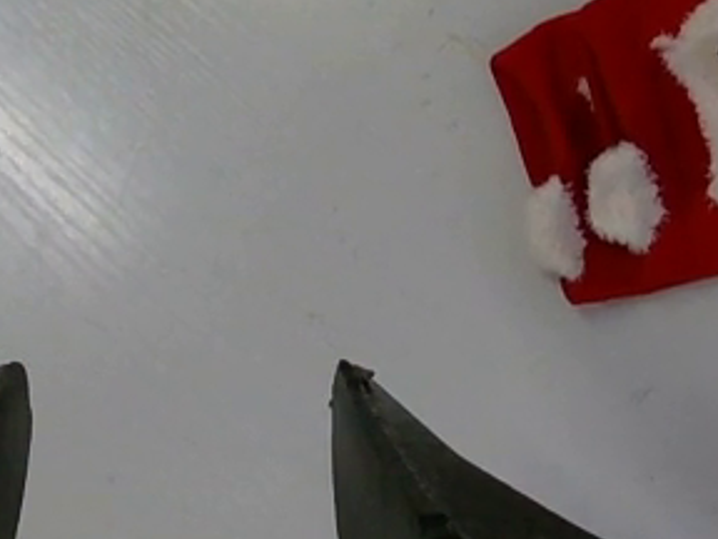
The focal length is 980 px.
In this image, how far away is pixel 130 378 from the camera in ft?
1.020

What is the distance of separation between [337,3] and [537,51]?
59 millimetres

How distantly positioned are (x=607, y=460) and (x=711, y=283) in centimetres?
5.8

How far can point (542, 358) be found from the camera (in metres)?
0.296

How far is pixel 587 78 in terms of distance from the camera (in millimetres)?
278

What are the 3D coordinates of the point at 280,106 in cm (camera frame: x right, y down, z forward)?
(-2.4, -4.9, 29.6)

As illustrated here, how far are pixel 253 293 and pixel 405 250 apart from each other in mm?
48

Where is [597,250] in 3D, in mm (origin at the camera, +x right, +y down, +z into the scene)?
(63, -5, 277)

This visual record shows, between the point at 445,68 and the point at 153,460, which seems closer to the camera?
the point at 445,68

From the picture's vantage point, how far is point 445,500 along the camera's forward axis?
3.73 inches

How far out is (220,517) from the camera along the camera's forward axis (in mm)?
312

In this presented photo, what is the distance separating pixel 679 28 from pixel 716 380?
3.84 inches

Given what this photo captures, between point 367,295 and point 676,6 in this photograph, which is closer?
point 676,6

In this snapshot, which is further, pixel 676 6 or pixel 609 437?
pixel 609 437

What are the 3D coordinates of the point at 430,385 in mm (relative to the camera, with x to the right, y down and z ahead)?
(20, 35, 300)

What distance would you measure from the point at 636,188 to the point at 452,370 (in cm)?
7.4

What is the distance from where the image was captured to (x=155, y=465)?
1.028 feet

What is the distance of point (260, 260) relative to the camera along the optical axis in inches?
11.89

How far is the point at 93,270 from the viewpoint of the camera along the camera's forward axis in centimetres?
30.9

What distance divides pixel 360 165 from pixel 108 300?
0.300 ft

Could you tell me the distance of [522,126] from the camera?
282 millimetres

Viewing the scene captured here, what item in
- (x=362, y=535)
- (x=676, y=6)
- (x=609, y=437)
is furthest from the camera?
(x=609, y=437)

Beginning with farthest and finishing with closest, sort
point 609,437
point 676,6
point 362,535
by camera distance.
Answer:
point 609,437, point 676,6, point 362,535
